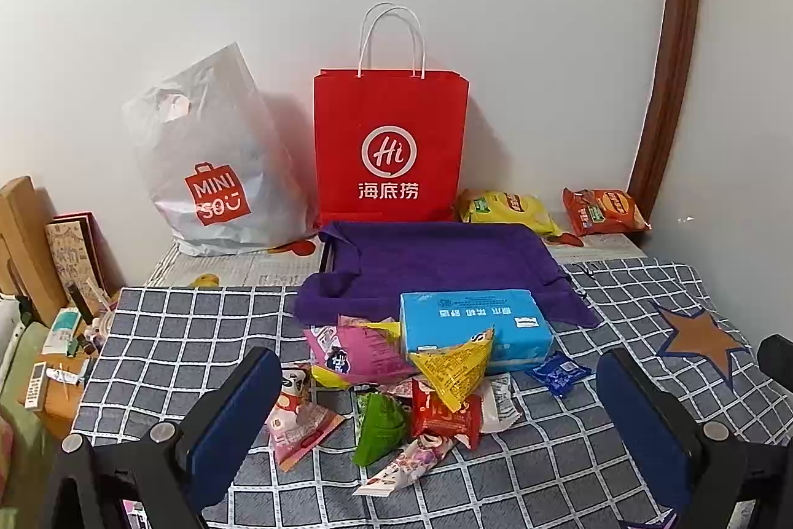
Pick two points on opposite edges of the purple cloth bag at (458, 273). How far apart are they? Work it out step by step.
Physical size ~ 34.1 cm
Edges: (316, 273), (566, 274)
Size in pixels = sqrt((566 - 316)**2 + (274 - 273)**2) = 250 px
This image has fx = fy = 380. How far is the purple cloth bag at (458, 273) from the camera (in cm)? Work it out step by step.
Depth = focal length * physical size / size in pixels = 380 * 34.1 / 250 = 51.8 cm
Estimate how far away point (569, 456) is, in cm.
30.0
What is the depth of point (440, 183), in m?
0.602
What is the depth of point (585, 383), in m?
0.391
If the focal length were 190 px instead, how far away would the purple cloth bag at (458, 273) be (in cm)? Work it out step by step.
Depth = focal length * physical size / size in pixels = 190 * 34.1 / 250 = 25.9 cm
